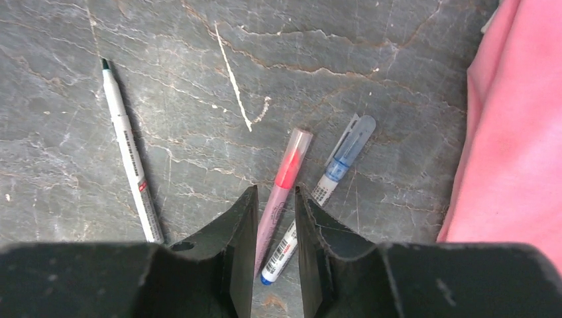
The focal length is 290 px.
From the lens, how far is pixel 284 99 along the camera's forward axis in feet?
0.595

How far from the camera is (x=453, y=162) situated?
0.612 feet

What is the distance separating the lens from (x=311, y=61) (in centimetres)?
17.5

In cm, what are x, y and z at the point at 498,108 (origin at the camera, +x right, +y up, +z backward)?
(11.8, 2.8, -15.3)

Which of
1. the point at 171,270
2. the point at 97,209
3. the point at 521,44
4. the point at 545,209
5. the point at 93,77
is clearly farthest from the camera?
the point at 97,209

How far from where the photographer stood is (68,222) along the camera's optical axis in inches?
8.31

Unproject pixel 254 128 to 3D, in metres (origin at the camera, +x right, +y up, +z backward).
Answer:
(-0.016, 0.021, -0.187)

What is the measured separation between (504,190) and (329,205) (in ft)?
0.336

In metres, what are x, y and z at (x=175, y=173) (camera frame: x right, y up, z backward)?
(-0.072, -0.009, -0.197)

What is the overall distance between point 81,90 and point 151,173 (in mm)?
70

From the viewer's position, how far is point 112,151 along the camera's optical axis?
0.196m

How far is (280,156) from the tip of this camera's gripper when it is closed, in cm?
4.6

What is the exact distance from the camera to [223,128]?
0.188 meters

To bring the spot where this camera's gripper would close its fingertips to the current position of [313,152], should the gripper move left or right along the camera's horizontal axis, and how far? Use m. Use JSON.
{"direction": "right", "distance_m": 0.024}

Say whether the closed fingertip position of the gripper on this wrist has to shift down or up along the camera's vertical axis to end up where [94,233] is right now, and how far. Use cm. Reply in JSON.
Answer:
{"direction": "down", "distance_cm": 3.8}

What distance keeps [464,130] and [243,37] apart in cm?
15.0

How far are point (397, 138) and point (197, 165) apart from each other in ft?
0.439

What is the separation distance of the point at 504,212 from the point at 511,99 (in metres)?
0.067

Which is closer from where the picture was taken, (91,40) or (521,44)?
(521,44)

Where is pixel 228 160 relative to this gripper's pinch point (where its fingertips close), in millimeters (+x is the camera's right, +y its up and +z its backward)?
(-32, 16, -44)

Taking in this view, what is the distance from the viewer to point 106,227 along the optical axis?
211 millimetres

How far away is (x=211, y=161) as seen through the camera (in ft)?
0.637

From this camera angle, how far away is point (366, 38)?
0.170m

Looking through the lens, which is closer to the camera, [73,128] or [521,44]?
[521,44]

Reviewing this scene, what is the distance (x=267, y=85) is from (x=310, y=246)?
0.414 ft

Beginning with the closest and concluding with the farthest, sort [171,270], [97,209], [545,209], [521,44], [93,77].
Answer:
1. [171,270]
2. [521,44]
3. [545,209]
4. [93,77]
5. [97,209]

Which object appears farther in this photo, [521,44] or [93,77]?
[93,77]
